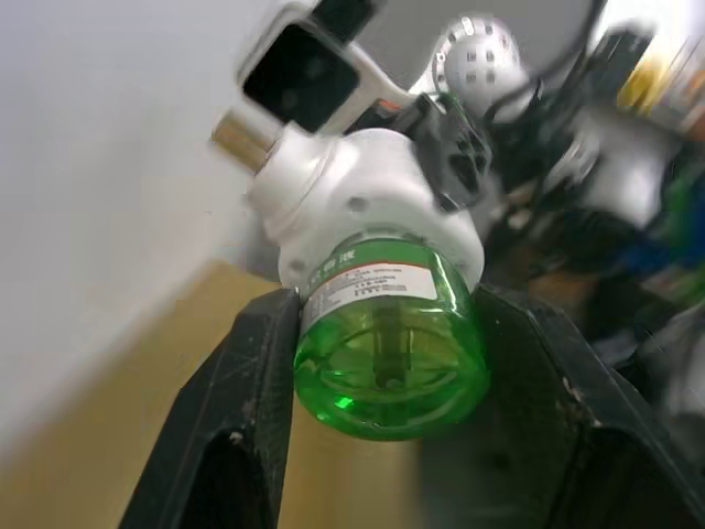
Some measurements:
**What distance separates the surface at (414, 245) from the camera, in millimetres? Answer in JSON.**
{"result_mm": 97}

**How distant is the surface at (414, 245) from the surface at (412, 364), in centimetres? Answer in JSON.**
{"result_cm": 2.7}

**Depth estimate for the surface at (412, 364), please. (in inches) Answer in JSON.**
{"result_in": 3.3}

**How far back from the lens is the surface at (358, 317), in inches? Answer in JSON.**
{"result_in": 3.2}

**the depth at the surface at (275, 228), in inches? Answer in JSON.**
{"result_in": 4.6}

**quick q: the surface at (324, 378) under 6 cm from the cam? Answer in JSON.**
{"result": false}

